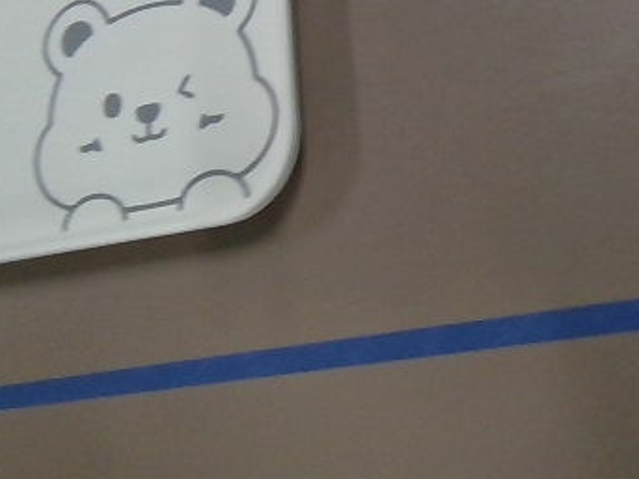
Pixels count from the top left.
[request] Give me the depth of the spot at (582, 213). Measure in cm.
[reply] 28.7 cm
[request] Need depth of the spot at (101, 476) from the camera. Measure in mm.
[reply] 351 mm
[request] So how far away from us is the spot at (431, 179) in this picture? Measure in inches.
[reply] 12.2 in
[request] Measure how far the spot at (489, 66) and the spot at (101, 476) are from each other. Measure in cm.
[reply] 21.8 cm
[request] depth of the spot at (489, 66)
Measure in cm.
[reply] 30.6 cm
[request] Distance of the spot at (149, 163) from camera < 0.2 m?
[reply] no
